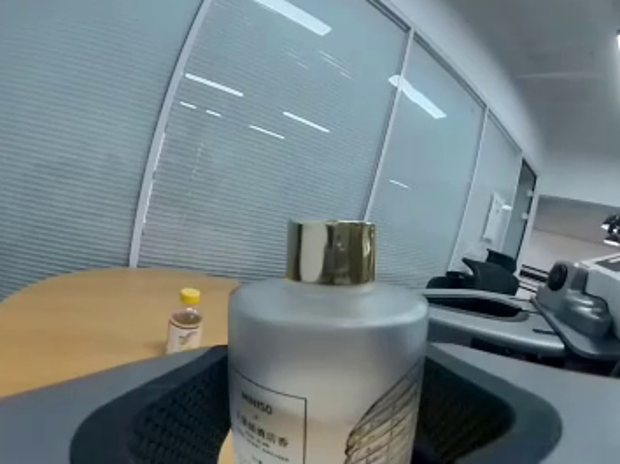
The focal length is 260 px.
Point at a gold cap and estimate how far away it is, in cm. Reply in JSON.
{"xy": [323, 251], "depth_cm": 7.1}
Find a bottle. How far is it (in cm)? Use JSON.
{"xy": [328, 347], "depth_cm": 5.9}
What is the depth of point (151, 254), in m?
0.956
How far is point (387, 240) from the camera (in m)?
1.645
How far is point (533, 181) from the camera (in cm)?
323.5
